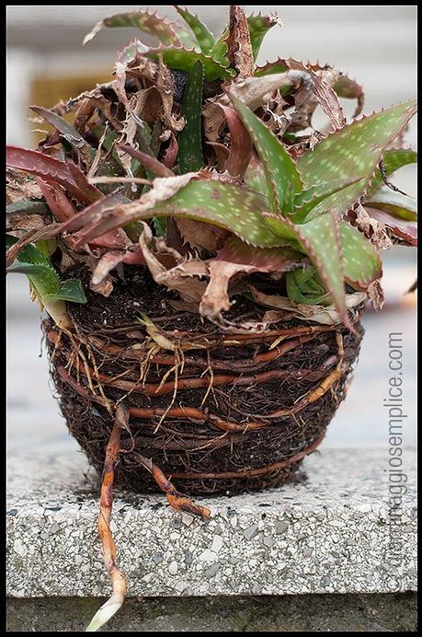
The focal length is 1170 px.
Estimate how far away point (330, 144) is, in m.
0.654
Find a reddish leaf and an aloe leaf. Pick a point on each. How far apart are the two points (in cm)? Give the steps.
Reddish leaf: pixel (53, 171), depth ≈ 65.0 cm
Aloe leaf: pixel (218, 211), depth ≈ 60.8 cm
Difference across the image ≈ 9.5 cm
Depth difference = 65.0 − 60.8 = 4.2 cm
Straight-line distance = √(difference across the image² + depth difference²) = √(9.5² + 4.2²) = 10.4 cm
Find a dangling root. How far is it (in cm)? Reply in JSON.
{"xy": [105, 526], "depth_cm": 66.2}
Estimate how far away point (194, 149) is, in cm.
68.5
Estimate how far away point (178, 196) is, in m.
0.601
